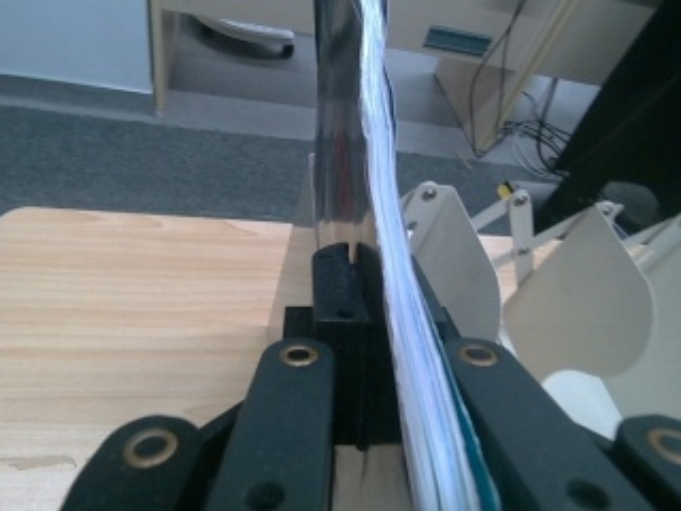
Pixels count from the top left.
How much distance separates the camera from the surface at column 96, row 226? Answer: 38.3 cm.
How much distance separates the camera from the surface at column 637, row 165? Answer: 146.2 cm.
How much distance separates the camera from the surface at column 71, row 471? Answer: 26.7 cm.
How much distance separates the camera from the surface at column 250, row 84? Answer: 172.5 cm.
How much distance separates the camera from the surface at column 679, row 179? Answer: 147.2 cm.
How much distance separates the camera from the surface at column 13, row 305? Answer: 32.0 cm.
